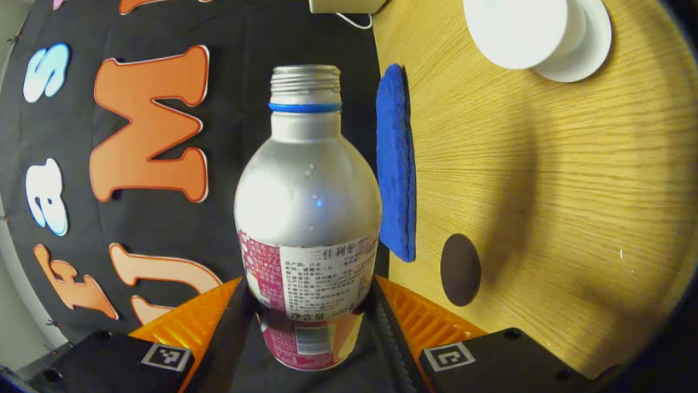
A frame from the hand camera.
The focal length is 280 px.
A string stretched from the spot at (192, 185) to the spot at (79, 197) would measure 34.4 cm.
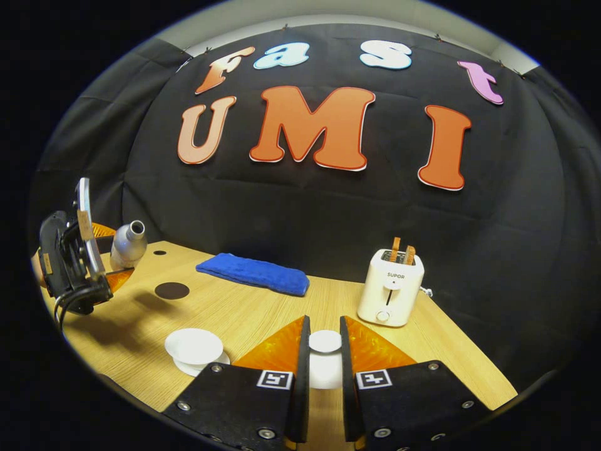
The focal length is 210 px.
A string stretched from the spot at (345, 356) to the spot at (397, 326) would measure 37.2 cm.
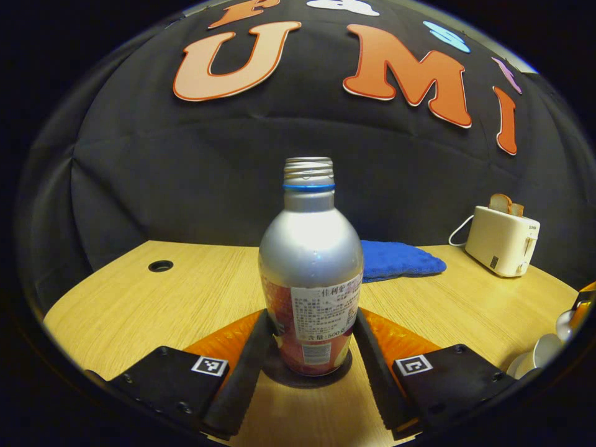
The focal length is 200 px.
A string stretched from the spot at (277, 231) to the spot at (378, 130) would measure 39.5 cm.
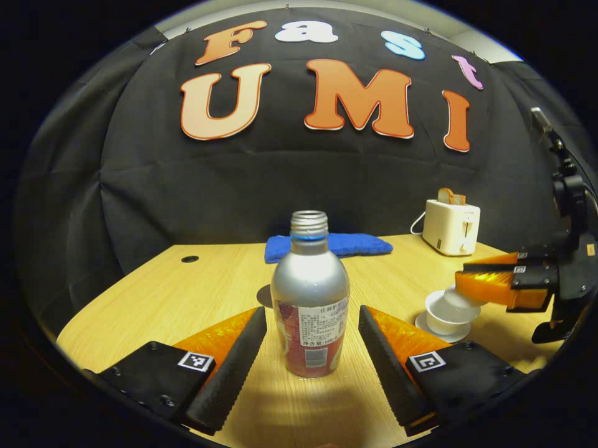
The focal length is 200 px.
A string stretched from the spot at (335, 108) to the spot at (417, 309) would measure 60.2 cm.
